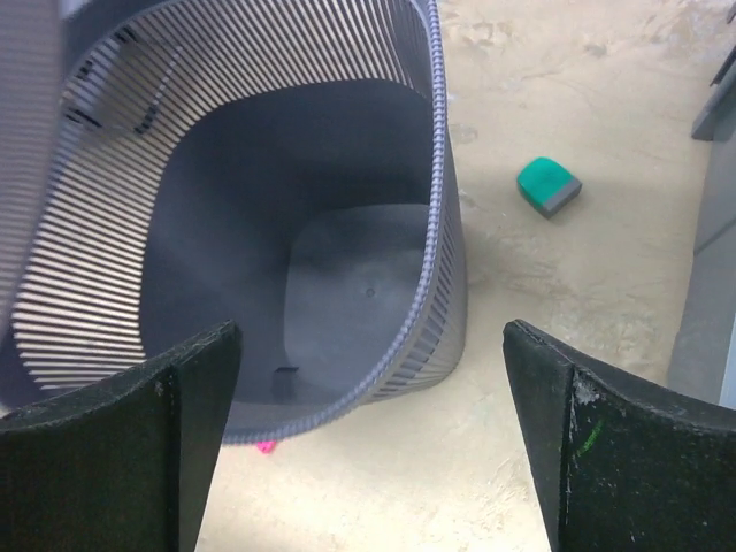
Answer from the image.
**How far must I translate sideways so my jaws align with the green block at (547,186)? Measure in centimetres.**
16.7 cm right

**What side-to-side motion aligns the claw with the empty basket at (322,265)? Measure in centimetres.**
5.5 cm left

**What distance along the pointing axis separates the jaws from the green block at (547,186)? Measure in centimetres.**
26.2 cm

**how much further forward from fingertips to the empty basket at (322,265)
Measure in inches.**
9.1 in

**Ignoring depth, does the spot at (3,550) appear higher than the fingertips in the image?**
no

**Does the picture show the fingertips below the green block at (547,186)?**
yes

